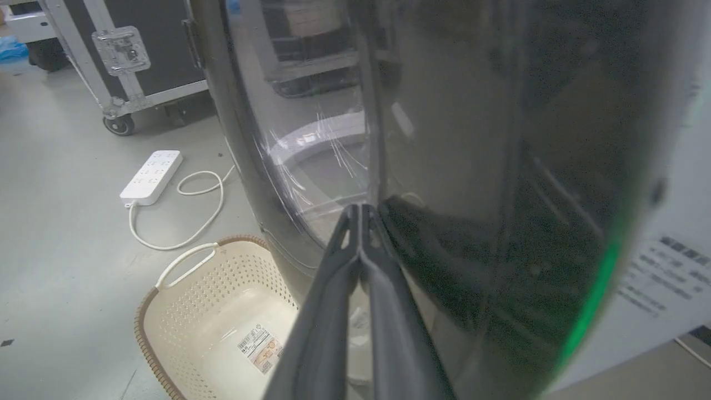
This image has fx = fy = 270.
1. How much farther into the scene does the surface at (171,311) lie than the surface at (605,340) (millimetres)?
The surface at (171,311) sits deeper in the scene than the surface at (605,340), by 310 mm.
2. Give me the depth of the surface at (120,29). I need it in millimetres.
The surface at (120,29) sits 763 mm from the camera.
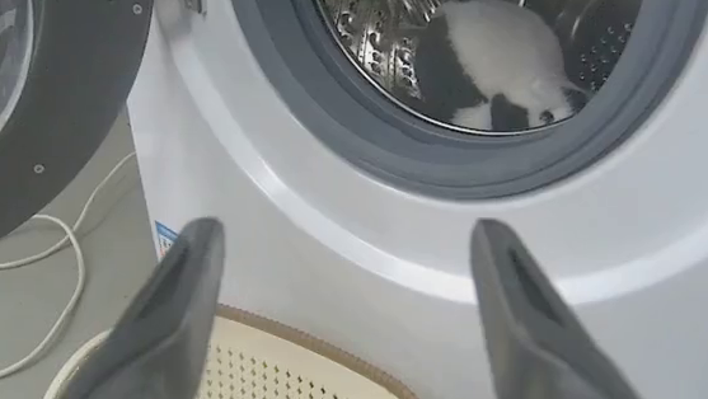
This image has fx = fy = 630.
3. How much farther into the scene does the surface at (450,12) lie than the surface at (664,275) (millimetres)?
The surface at (450,12) sits deeper in the scene than the surface at (664,275), by 262 mm.
4. Give me the depth of the surface at (421,364). I need it in millimetres.
The surface at (421,364) sits 541 mm from the camera.
